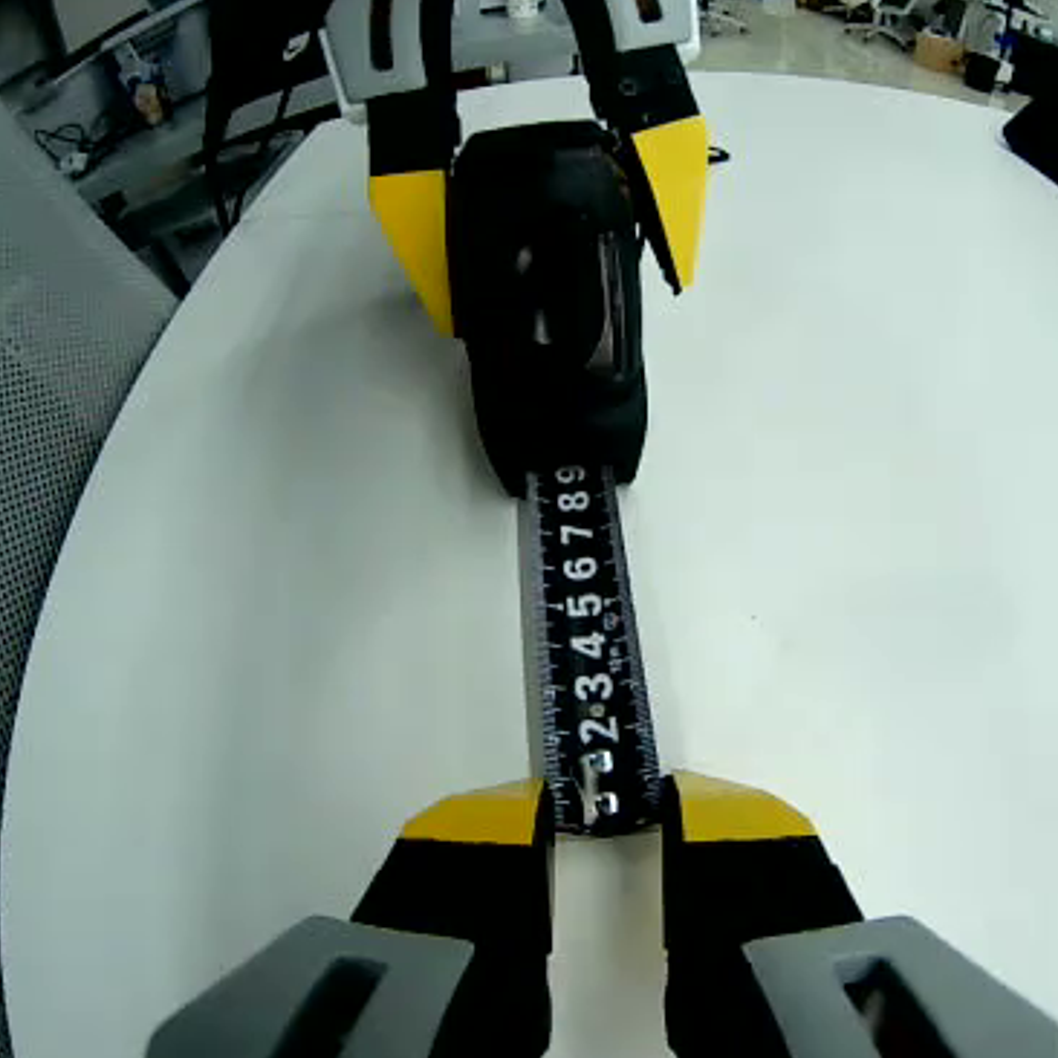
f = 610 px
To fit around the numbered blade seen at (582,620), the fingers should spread 2.3 cm.
